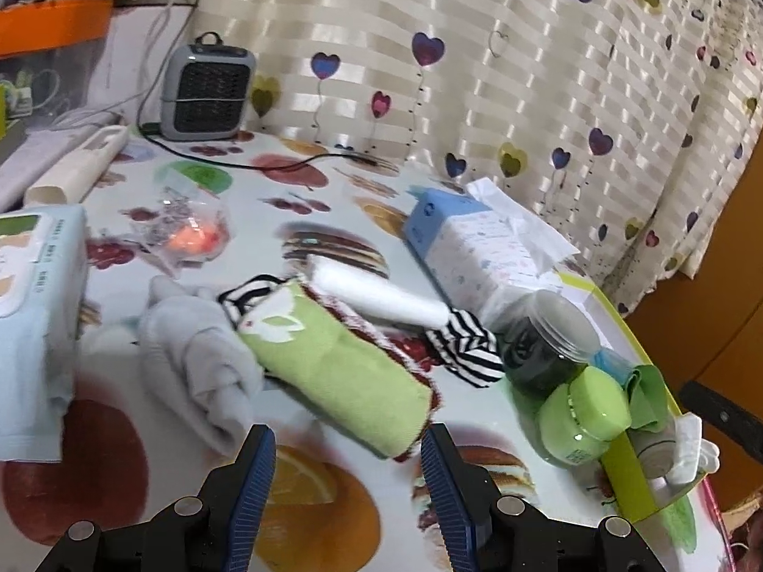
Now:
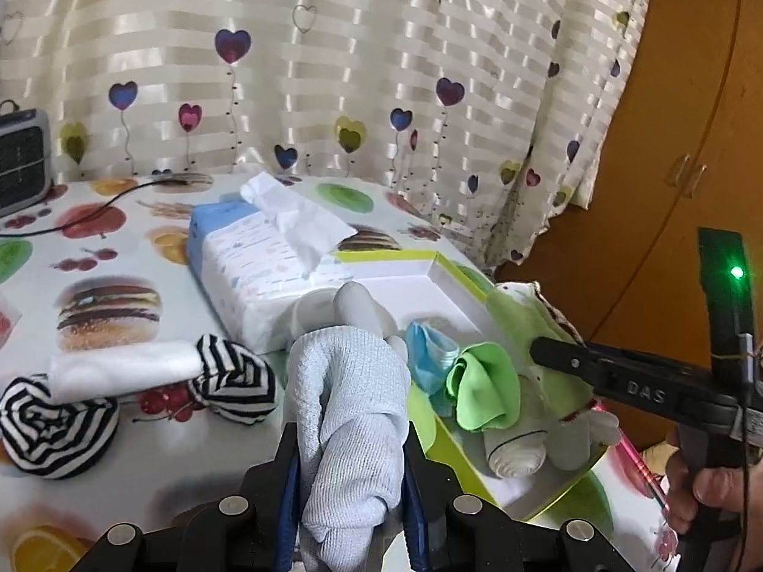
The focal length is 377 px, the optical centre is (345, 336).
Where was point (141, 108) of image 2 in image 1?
[338, 82]
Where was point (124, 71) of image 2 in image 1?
[327, 42]
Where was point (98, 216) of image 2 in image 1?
[297, 169]
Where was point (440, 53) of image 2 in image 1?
[598, 106]
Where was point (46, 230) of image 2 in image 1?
[243, 166]
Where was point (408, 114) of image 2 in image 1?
[567, 156]
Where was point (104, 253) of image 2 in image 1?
[316, 204]
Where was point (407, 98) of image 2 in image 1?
[568, 140]
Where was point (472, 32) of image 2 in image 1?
[627, 92]
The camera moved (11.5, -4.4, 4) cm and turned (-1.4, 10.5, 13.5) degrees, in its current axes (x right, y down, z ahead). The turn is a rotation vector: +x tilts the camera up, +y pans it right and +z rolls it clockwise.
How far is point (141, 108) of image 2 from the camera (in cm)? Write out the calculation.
In image 1: (338, 82)
Lens distortion: too large to triangulate
Depth by eye ≈ 43.3 cm
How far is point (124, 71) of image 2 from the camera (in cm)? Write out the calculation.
In image 1: (327, 42)
Lens distortion: too large to triangulate
Depth by eye ≈ 37.7 cm
